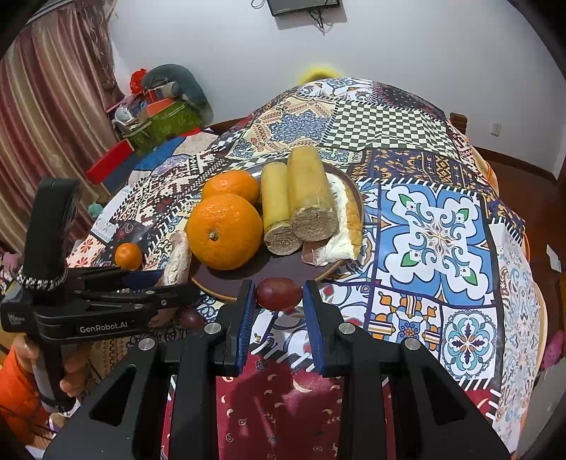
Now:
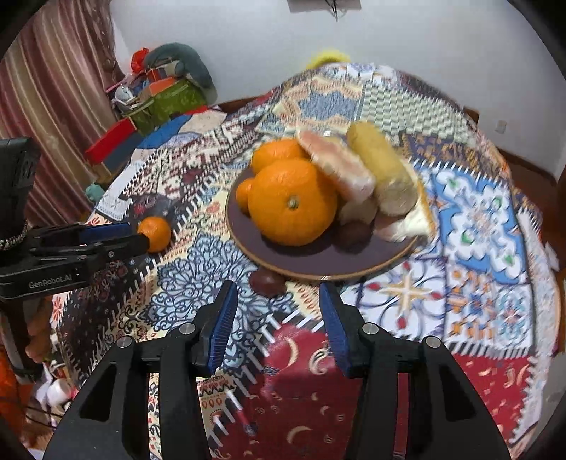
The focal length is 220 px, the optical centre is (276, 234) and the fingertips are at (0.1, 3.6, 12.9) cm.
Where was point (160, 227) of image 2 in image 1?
[132, 252]
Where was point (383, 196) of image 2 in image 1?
[295, 224]
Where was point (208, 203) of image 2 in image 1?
[172, 231]
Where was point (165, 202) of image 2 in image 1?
[140, 229]
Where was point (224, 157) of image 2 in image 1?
[193, 187]
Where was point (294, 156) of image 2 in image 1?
[233, 188]
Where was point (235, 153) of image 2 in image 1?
[204, 181]
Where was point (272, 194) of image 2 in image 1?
[198, 227]
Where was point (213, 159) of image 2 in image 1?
[183, 189]
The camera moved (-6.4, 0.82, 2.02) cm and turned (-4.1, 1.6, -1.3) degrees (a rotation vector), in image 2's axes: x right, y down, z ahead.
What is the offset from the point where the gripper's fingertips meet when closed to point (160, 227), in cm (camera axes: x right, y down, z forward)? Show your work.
Same point in image 1: (132, 252)
Lens distortion: too large to triangulate
Depth ≈ 19.7 cm
Right of the camera ≈ -11.5 cm
Down from the camera ≈ -0.7 cm
Offset = (right, down, depth) − fingertips = (-11.5, -0.7, 19.7) − (0.1, 3.6, 12.9) = (-11.6, -4.3, 6.8) cm
Would the fingertips close on that exact spot? no
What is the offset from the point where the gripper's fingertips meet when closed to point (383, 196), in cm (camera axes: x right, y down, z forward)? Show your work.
Same point in image 1: (295, 224)
Lens distortion: too large to triangulate
Depth ≈ 13.8 cm
Right of the camera ≈ 7.4 cm
Down from the camera ≈ -2.7 cm
Offset = (right, down, depth) − fingertips = (7.4, -2.7, 13.8) − (0.1, 3.6, 12.9) = (7.3, -6.3, 0.9) cm
Would the fingertips close on that exact spot? no
